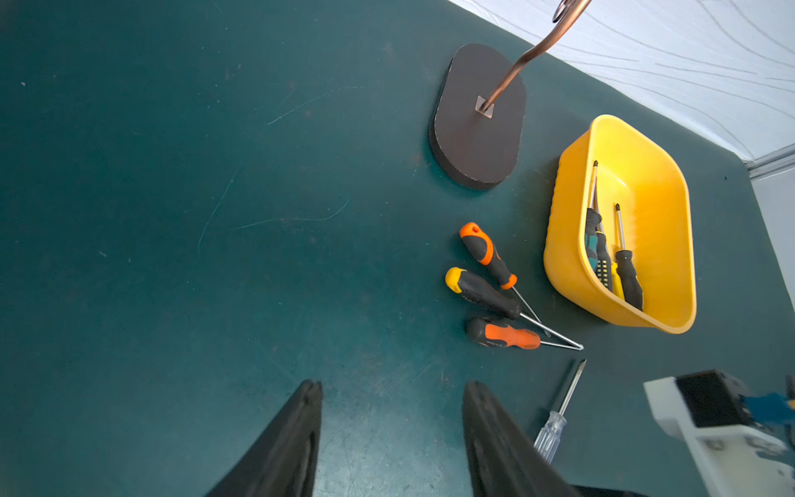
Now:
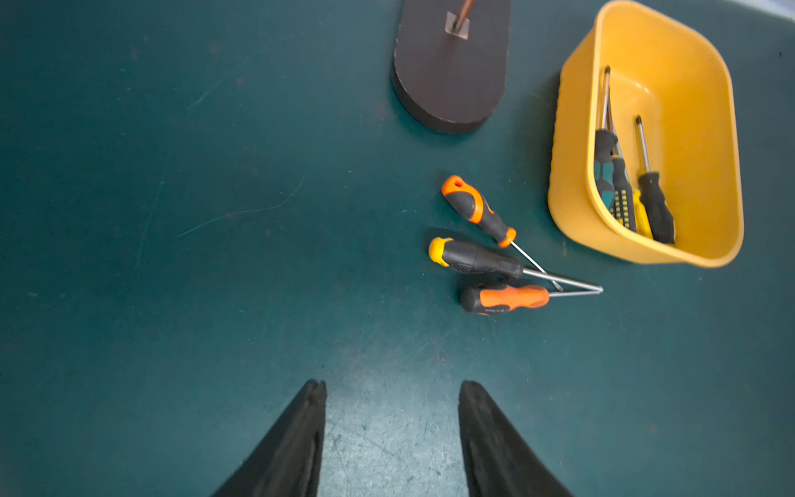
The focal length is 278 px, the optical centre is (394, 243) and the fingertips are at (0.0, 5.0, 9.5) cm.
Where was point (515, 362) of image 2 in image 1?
[506, 394]
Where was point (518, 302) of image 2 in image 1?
[514, 341]
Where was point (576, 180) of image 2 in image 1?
[569, 244]
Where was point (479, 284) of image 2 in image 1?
[485, 318]
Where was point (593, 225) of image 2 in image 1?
[581, 282]
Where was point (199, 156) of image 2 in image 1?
[265, 166]
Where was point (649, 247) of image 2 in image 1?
[624, 308]
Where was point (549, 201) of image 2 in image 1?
[545, 259]
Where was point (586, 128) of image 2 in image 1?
[580, 205]
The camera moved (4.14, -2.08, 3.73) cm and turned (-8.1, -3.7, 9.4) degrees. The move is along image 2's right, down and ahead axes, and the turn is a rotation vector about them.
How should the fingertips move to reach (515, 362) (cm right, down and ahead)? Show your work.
In image 1: (506, 394)
Lens distortion: small, but non-square pixels can throw off triangulation
Estimated depth ≈ 24.9 cm
Right of the camera ≈ 10.9 cm
Down from the camera ≈ 10.0 cm
From the fingertips = (right, down, depth) - fingertips = (10.9, 10.0, 24.9) - (0.0, 5.0, 9.5) = (10.9, 5.0, 15.4) cm
Between the fingers? no
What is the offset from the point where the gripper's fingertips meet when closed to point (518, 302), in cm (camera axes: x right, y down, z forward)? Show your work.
In image 1: (514, 341)
Lens distortion: small, but non-square pixels can throw off triangulation
Estimated depth ≈ 23.9 cm
Right of the camera ≈ 10.7 cm
Down from the camera ≈ 4.8 cm
From the fingertips = (right, down, depth) - fingertips = (10.7, 4.8, 23.9) - (0.0, 5.0, 9.5) = (10.7, -0.2, 14.4) cm
Between the fingers? no
